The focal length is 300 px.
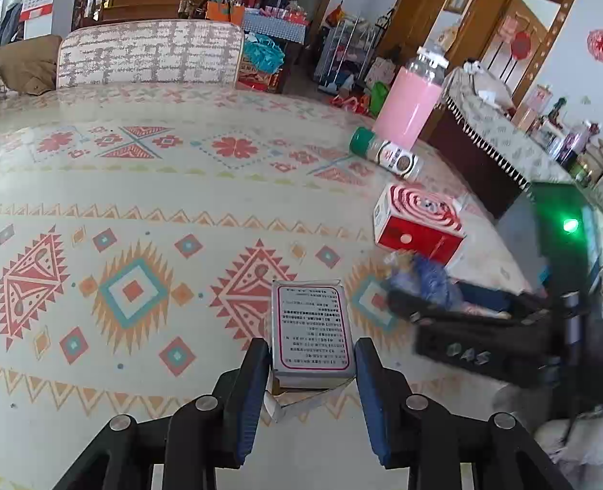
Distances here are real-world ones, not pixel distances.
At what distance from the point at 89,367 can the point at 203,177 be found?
0.206 m

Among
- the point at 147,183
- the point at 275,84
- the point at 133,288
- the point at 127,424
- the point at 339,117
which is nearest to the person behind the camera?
the point at 127,424

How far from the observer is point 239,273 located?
21.4 cm

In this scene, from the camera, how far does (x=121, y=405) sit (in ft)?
0.410

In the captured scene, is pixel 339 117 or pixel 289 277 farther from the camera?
pixel 339 117

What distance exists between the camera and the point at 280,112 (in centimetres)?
45.7

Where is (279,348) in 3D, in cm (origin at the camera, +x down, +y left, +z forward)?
(4.0, 0.9, 11.1)

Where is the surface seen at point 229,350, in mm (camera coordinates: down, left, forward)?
(64, 45, 170)

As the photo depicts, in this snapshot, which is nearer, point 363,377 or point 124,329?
point 363,377

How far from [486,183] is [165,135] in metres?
1.538

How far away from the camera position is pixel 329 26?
3.309 meters

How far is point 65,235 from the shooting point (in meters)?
0.187

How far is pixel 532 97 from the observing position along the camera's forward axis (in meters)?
1.267

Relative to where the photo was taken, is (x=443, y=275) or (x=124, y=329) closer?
(x=124, y=329)

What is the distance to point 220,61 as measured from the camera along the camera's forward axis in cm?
51.4

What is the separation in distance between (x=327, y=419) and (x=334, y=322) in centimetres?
7.8

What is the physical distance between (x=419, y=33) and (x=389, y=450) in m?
3.755

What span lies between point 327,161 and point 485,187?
139.1 centimetres

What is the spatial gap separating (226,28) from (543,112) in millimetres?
1793

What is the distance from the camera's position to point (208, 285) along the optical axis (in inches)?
7.82

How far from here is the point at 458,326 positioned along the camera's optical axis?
13.6 centimetres

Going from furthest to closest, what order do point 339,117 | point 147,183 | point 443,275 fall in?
point 339,117
point 147,183
point 443,275

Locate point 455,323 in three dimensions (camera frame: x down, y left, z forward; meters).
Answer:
(0.041, -0.082, 0.139)
